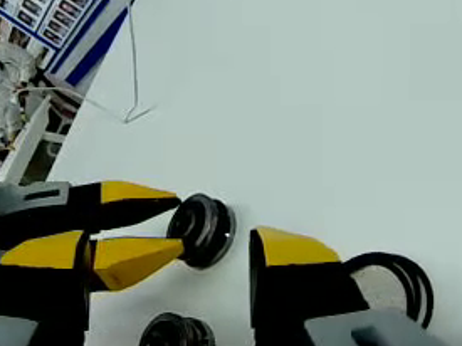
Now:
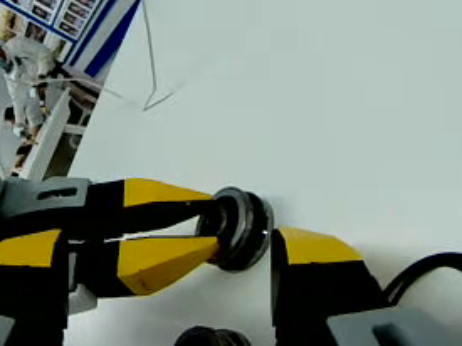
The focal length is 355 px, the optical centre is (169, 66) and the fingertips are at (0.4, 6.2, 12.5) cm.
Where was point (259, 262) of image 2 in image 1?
[221, 261]
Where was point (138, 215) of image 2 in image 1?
[113, 213]
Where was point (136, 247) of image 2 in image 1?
[112, 245]
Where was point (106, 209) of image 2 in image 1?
[85, 207]
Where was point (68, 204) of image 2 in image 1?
[52, 203]
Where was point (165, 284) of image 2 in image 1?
[137, 280]
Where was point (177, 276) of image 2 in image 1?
[148, 272]
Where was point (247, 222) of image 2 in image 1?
[211, 225]
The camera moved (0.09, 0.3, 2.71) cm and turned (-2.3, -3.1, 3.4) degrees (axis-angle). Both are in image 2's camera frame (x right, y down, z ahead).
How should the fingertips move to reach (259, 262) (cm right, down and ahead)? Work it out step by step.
In image 1: (221, 261)
Lens distortion: too large to triangulate
Depth by eye ≈ 14.9 cm
Right of the camera ≈ 4.3 cm
Down from the camera ≈ 9.5 cm
Offset = (right, down, depth) - fingertips = (4.3, 9.5, 14.9) - (0.4, 6.2, 12.5) = (3.9, 3.3, 2.4) cm
Is that point where the fingertips would close? no
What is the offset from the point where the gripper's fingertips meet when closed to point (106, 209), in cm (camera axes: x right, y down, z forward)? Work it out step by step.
In image 1: (85, 207)
Lens distortion: too large to triangulate
Depth by eye ≈ 17.6 cm
Right of the camera ≈ -3.4 cm
Down from the camera ≈ 7.6 cm
Offset = (right, down, depth) - fingertips = (-3.4, 7.6, 17.6) - (0.4, 6.2, 12.5) = (-3.8, 1.4, 5.1) cm
Is that point where the fingertips would close? no
